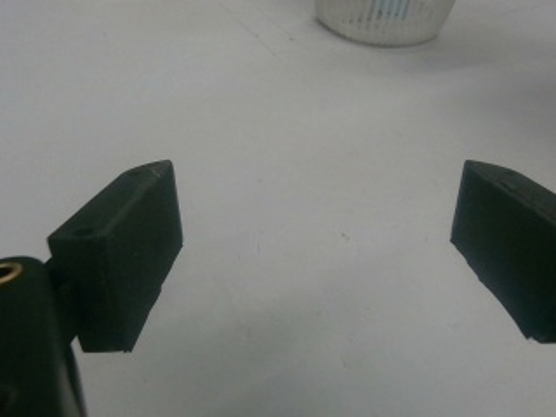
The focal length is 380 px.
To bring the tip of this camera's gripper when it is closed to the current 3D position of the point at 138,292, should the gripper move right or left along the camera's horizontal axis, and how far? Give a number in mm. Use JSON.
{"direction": "left", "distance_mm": 41}

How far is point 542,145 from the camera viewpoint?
0.253m

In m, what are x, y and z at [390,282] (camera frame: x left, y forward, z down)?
(-0.051, 0.169, 0.034)

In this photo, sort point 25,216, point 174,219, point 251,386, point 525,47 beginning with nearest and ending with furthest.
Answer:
point 174,219 < point 251,386 < point 25,216 < point 525,47

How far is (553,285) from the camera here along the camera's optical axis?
0.072 meters

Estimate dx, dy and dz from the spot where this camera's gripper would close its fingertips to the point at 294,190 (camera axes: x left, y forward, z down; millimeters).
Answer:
(2, 95, -5)

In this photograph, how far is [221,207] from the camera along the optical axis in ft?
0.623

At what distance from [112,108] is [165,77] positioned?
1.88 inches

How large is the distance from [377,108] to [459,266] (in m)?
0.132

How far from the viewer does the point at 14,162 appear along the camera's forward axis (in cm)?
19.7

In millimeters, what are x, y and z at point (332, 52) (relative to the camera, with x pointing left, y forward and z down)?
(-46, 312, -130)

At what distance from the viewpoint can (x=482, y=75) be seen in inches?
12.38

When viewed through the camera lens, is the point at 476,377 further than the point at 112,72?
No

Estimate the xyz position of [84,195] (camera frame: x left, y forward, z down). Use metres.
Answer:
(0.093, 0.187, -0.006)

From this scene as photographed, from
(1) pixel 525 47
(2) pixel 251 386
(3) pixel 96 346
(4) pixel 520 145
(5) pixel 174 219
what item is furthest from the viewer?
(1) pixel 525 47

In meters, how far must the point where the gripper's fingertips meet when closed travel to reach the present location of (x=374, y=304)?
0.077

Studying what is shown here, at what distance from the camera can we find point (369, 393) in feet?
0.447

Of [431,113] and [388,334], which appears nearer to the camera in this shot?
[388,334]

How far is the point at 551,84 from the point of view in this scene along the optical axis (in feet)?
1.046

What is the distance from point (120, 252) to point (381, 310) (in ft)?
0.385

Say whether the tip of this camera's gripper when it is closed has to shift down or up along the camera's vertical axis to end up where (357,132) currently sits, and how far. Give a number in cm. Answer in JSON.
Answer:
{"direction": "up", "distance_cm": 4.4}

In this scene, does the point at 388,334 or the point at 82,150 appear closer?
the point at 388,334

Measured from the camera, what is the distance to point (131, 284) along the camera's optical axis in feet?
0.264

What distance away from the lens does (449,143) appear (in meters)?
0.243

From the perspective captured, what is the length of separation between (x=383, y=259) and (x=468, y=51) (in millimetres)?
274

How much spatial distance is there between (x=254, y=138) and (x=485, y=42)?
28.6cm

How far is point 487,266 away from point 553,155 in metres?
0.213
